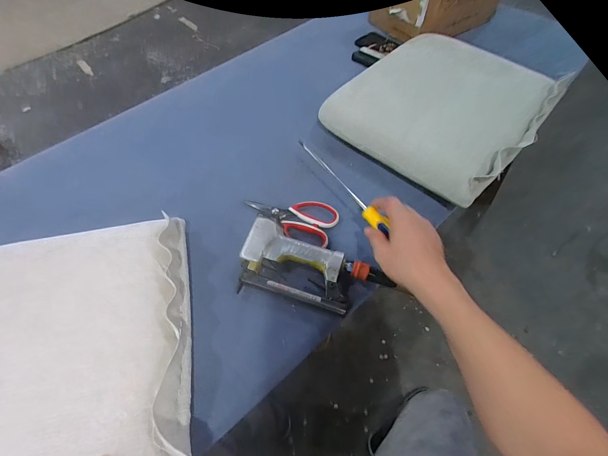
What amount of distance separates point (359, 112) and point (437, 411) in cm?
57.5

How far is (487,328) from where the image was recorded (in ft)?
1.084

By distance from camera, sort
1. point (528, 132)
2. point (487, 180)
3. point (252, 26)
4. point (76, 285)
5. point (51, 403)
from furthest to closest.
point (252, 26) > point (528, 132) > point (487, 180) > point (76, 285) > point (51, 403)

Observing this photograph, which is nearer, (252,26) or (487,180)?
(487,180)

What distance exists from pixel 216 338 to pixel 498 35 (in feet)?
3.260

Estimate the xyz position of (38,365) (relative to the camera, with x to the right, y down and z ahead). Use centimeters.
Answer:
(-34.2, 17.7, 38.1)

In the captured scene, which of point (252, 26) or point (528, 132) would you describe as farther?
point (252, 26)

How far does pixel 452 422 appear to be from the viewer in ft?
1.624

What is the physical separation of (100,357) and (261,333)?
8.24 inches

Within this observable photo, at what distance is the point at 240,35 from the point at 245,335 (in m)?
2.616

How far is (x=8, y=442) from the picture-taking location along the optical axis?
1.094 ft

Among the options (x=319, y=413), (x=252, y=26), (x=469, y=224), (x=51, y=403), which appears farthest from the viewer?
(x=252, y=26)

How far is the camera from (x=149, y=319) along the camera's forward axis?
1.368 feet

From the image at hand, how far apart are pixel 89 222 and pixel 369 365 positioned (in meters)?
0.962

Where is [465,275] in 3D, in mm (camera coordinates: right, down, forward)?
(716, 208, 1307)

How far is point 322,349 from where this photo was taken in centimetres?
108.2

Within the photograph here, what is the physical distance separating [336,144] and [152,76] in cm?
202.8

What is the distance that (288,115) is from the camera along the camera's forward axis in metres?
0.722

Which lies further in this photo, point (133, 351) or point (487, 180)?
point (487, 180)

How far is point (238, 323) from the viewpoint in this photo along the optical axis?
45.5 centimetres

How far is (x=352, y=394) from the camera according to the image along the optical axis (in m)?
1.015

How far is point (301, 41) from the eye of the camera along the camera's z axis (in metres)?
0.916

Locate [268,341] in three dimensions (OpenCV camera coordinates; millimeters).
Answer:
(-54, 170, 445)
